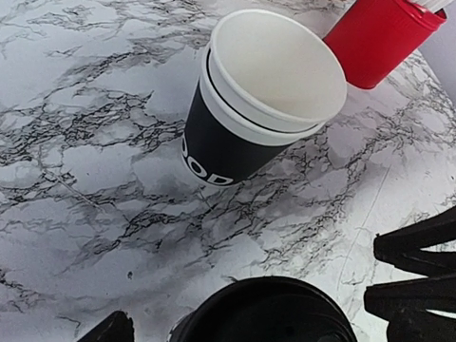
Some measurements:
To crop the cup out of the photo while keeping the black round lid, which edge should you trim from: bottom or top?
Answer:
Top.
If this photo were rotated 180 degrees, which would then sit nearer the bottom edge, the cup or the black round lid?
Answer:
The cup.
